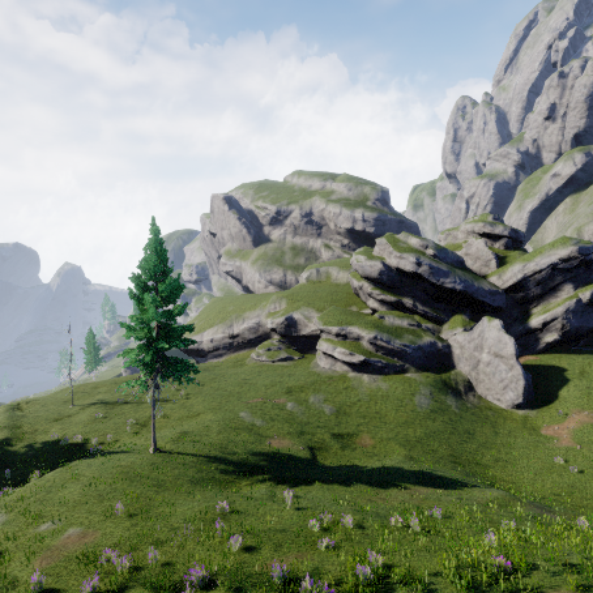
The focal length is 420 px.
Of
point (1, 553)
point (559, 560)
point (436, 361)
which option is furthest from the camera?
point (436, 361)

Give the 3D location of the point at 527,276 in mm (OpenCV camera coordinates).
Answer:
(27398, -2457, 49271)

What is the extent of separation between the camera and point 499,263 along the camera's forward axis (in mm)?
53990

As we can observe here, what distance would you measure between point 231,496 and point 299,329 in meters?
33.2

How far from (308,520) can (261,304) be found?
42.0 m

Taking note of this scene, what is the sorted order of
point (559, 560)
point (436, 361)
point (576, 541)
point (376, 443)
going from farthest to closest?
point (436, 361), point (376, 443), point (576, 541), point (559, 560)

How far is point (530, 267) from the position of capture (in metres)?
48.9

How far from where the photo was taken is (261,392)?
42221 mm

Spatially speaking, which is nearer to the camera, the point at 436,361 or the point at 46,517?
the point at 46,517

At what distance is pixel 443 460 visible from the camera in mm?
33222

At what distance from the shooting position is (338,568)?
16.7 meters

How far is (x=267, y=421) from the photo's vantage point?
118 feet

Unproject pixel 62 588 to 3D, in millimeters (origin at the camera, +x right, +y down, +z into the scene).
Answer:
(-8452, 10491, 16036)

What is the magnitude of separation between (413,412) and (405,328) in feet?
39.3

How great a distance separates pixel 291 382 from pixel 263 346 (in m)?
10.9

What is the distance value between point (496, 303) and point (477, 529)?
3492 centimetres

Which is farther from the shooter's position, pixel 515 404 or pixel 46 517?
pixel 515 404

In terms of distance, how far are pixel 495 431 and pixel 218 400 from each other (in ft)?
83.5

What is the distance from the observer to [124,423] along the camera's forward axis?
119 ft

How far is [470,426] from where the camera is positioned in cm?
3888

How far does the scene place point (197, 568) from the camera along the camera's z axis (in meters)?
16.0

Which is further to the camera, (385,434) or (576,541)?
(385,434)

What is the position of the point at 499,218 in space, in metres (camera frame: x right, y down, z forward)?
(29.62, -11.36, 59.85)
